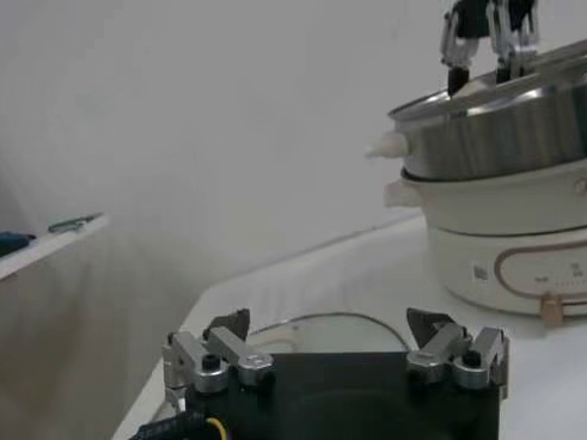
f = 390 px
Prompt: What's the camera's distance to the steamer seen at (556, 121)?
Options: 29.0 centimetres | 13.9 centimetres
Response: 29.0 centimetres

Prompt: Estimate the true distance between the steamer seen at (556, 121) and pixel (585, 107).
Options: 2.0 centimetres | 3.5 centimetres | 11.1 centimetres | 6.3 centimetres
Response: 2.0 centimetres

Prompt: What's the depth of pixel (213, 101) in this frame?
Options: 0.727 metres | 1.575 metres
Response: 0.727 metres

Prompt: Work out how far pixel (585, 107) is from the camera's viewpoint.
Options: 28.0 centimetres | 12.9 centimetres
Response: 28.0 centimetres

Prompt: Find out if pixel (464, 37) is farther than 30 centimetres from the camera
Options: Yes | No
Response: Yes

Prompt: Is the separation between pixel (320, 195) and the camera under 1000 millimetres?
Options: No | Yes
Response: Yes

